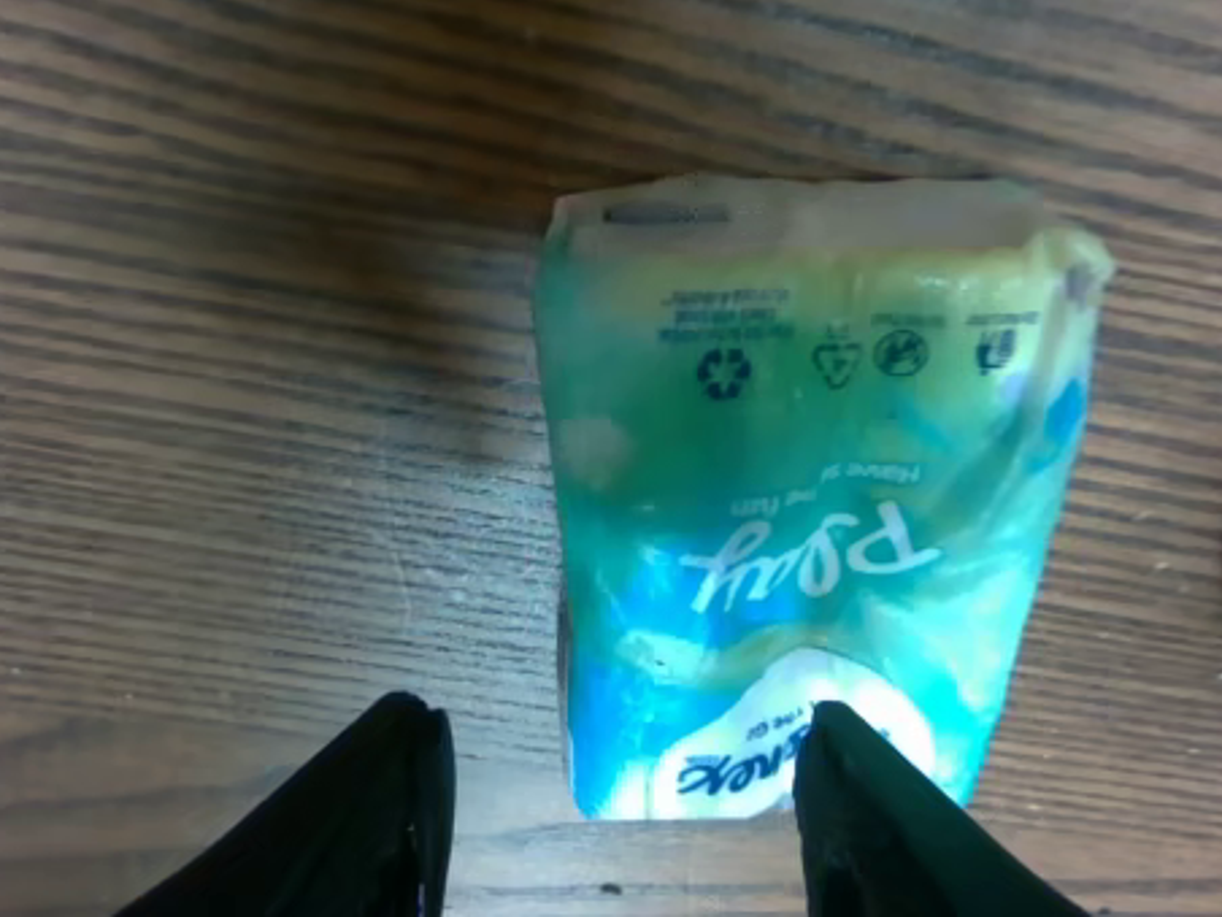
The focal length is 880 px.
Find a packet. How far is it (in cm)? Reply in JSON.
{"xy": [817, 336], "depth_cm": 8.1}
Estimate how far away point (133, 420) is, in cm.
11.1
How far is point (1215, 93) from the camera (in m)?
0.092
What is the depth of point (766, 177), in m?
0.096
